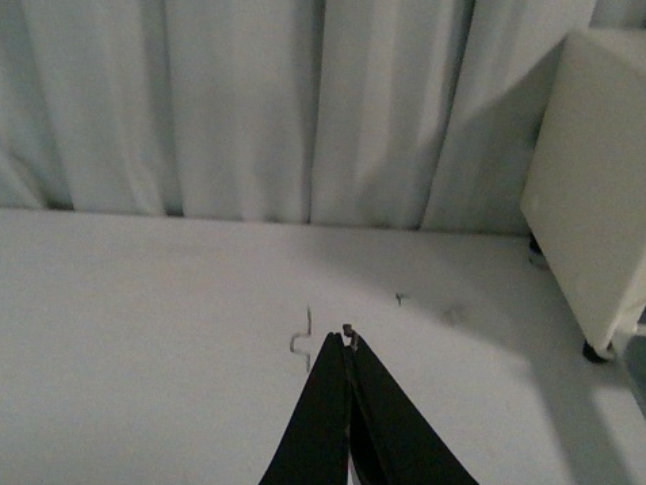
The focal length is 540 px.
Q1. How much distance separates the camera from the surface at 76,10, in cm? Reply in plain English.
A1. Measured from the camera, the surface at 76,10 is 43 cm away.

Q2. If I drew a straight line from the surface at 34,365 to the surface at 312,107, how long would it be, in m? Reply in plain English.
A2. The actual distance between the surface at 34,365 and the surface at 312,107 is close to 0.31 m.

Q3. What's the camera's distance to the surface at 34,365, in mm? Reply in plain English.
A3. The z-distance from the camera to the surface at 34,365 is 390 mm.

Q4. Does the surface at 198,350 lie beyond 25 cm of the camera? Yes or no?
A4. Yes

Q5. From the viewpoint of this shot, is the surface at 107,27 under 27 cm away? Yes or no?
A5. No

